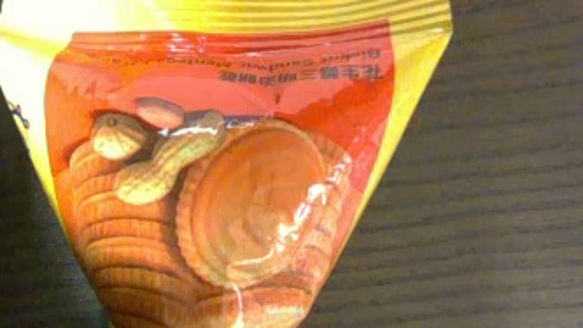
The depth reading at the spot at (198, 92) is 0.079 meters.
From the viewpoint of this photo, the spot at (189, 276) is 0.071 meters away.
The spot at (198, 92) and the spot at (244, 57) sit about 0.011 meters from each other.
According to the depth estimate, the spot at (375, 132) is 0.082 meters from the camera.
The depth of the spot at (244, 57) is 0.086 meters.
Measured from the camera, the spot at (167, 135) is 0.074 meters away.
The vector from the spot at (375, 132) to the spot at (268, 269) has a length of 0.024 meters.
